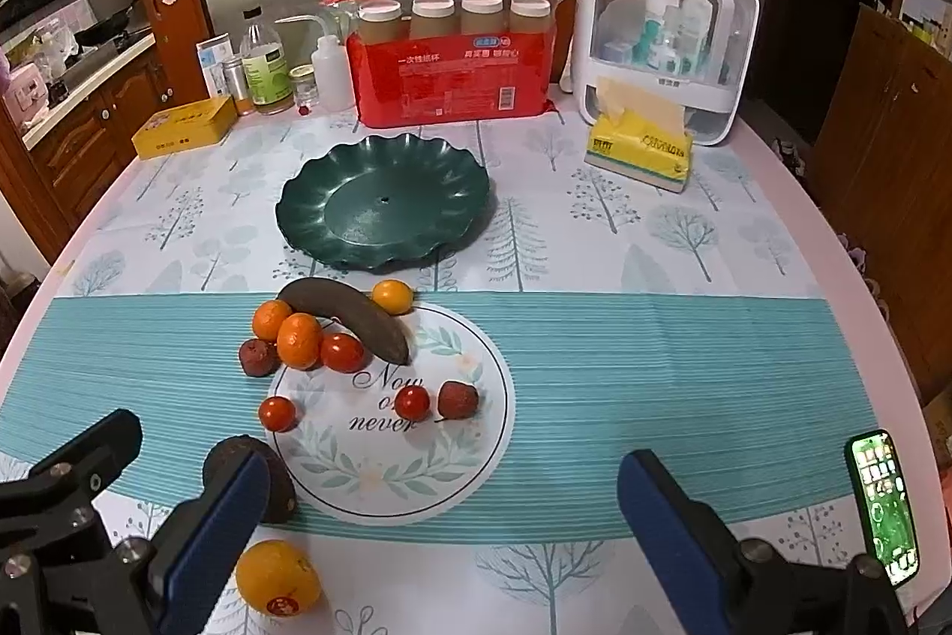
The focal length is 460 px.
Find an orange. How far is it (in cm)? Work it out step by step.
Location: (297, 344)
Endpoints: (294, 368), (302, 313)
Span in pixels = √((302 − 294)² + (368 − 313)²) = 56 px
Actual span ≈ 4.6 cm
Depth = focal length × actual span ÷ span in pixels = 460 × 4.6 ÷ 56 = 37.8 cm
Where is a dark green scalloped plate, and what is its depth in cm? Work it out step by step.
Location: (376, 201)
Endpoints: (278, 224), (487, 176)
Span in pixels = √((487 − 278)² + (224 − 176)²) = 214 px
Actual span ≈ 24.2 cm
Depth = focal length × actual span ÷ span in pixels = 460 × 24.2 ÷ 214 = 52.0 cm
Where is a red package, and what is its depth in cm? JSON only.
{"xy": [455, 76], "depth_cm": 56.5}
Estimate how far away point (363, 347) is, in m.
0.375
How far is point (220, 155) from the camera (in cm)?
63.0
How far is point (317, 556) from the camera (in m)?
0.287
